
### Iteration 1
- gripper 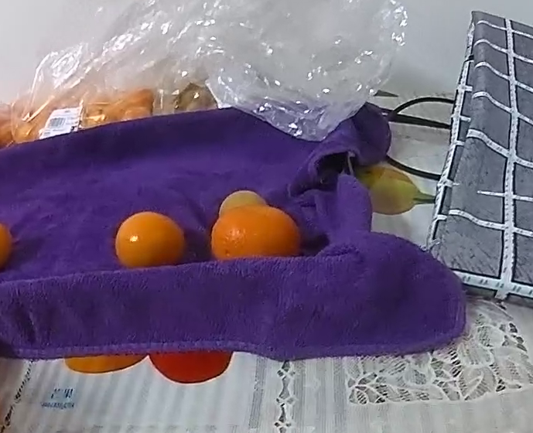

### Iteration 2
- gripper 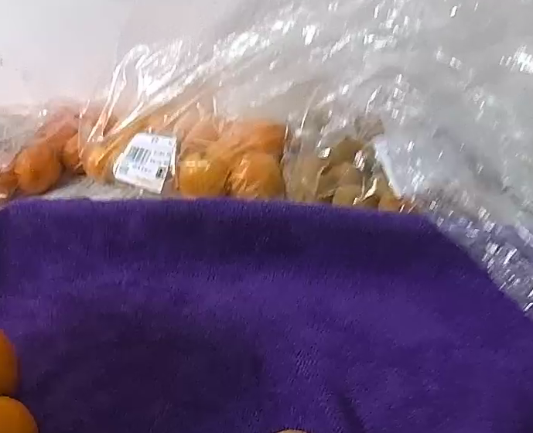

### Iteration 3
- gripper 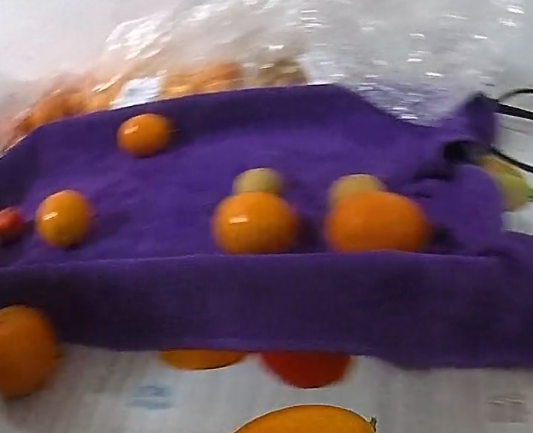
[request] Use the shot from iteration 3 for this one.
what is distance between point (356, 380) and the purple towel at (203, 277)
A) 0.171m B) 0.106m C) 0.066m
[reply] C
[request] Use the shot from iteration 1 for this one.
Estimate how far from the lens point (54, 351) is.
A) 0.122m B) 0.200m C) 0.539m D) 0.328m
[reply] B
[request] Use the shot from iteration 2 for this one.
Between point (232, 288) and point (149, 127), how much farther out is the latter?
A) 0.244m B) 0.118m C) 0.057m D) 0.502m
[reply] B
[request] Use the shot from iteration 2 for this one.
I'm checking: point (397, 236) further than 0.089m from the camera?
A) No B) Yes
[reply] B
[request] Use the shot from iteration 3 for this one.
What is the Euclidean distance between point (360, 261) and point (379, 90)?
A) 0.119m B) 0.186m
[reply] B
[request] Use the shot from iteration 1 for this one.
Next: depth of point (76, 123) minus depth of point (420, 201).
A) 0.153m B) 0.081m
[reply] A
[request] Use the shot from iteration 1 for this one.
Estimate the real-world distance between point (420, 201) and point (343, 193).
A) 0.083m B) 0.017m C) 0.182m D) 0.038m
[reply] A
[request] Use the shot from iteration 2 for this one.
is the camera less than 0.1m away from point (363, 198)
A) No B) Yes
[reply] A
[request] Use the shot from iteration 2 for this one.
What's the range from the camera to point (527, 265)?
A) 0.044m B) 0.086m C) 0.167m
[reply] C
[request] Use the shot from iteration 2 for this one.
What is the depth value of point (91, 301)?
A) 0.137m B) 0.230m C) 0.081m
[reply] B
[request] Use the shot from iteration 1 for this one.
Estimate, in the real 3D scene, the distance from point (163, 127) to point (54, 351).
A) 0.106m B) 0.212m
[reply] B
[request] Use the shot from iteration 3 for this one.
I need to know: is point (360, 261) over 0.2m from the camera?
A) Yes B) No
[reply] B
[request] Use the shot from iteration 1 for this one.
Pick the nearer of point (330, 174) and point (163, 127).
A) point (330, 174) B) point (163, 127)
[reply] A
